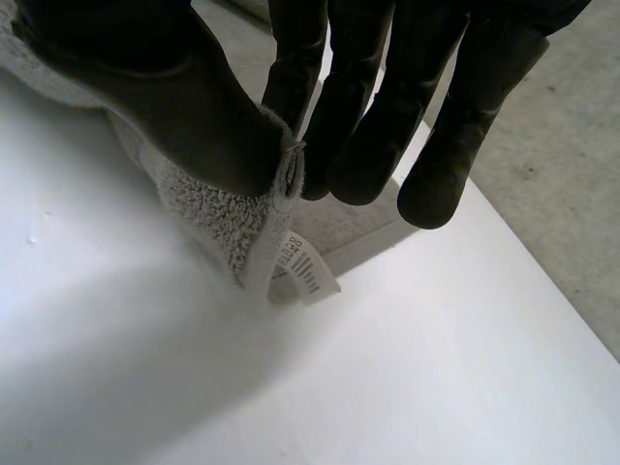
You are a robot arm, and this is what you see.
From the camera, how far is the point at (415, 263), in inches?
It's 14.5 in away.
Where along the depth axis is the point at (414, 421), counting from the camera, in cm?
Close to 25.1 cm.
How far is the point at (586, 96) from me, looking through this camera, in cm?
Estimated at 52.3 cm.
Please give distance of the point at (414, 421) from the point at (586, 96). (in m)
I get 0.521 m.
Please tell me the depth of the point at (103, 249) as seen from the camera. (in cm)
Estimated at 19.8 cm.
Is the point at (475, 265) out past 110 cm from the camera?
No.
